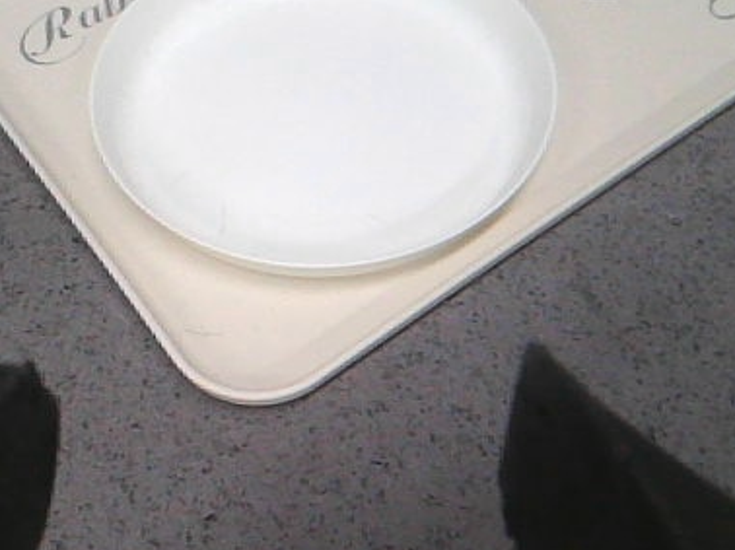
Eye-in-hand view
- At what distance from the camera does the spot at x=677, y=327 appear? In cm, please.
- 34.1 cm
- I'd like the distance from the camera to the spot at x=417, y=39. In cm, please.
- 40.7 cm
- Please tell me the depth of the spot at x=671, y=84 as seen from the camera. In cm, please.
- 40.0 cm
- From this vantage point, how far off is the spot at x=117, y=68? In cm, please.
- 38.1 cm
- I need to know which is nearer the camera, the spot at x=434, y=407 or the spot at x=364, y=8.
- the spot at x=434, y=407
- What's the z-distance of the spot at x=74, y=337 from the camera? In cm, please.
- 33.1 cm
